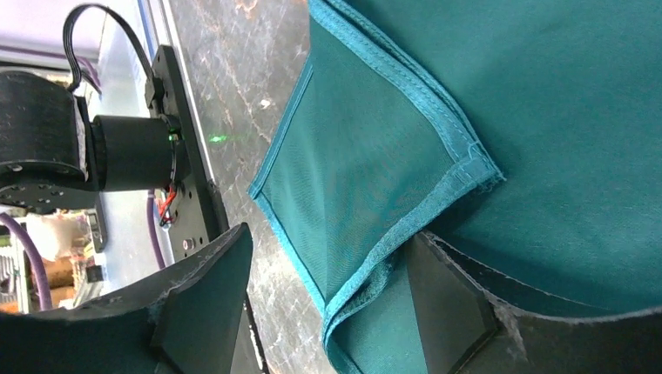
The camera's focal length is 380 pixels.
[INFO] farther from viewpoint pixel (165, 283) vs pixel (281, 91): pixel (281, 91)
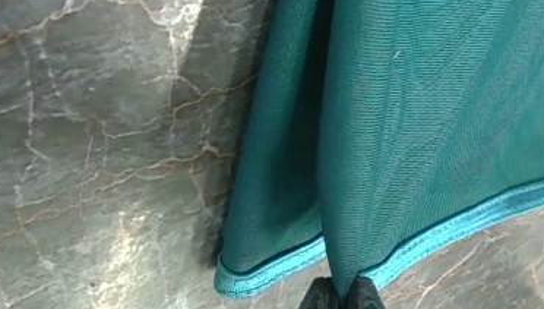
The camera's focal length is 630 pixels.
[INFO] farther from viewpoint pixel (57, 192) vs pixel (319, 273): pixel (319, 273)
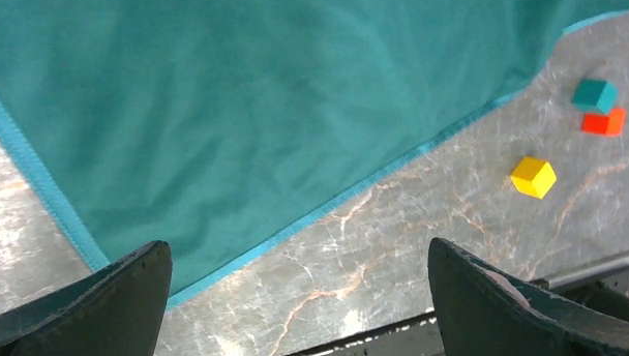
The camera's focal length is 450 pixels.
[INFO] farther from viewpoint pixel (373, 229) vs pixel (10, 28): pixel (373, 229)
